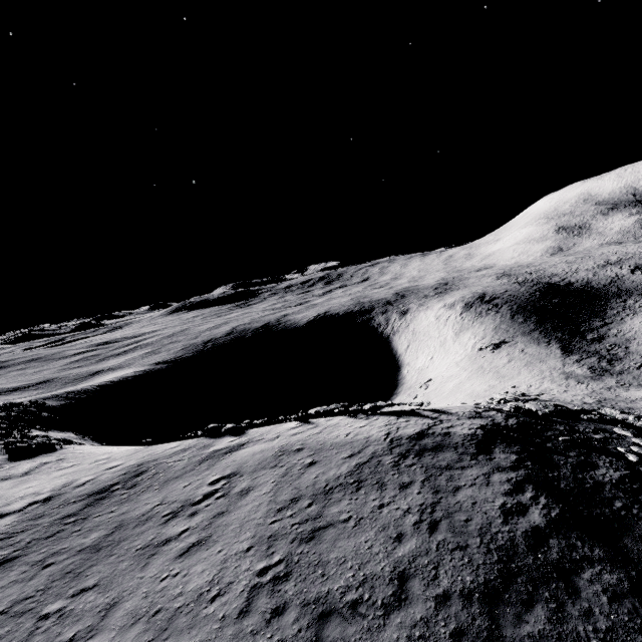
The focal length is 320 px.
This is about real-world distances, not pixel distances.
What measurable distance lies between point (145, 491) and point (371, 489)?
10.4 m

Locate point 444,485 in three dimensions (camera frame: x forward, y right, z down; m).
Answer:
(12.14, 4.69, 6.20)

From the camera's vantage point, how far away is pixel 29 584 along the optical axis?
34.8 ft

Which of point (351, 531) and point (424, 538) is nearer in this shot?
point (424, 538)

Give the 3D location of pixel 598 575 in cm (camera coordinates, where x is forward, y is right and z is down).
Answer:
(836, 722, 662)

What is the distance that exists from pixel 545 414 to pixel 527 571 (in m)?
14.4

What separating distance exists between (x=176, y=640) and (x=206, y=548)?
277 cm

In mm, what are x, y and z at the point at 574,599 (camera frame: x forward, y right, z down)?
(7820, 6171, 6782)

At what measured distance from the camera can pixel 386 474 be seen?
13055mm

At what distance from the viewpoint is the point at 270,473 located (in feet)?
46.8

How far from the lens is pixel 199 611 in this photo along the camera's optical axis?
8.56 metres

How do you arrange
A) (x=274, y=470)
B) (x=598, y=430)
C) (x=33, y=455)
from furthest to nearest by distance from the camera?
(x=33, y=455), (x=598, y=430), (x=274, y=470)

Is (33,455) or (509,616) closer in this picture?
(509,616)

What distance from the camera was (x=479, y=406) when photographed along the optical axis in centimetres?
2366

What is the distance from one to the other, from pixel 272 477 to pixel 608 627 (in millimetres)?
10875

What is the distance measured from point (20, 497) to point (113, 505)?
6826mm

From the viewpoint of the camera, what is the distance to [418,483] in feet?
40.4

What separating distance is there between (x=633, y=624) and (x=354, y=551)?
256 inches

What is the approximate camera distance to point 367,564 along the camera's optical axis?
9211 mm

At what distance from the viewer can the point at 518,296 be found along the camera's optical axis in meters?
73.1

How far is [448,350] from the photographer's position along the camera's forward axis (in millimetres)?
68375

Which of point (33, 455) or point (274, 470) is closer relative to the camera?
point (274, 470)

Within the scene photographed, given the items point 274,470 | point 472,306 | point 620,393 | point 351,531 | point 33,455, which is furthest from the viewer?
point 472,306
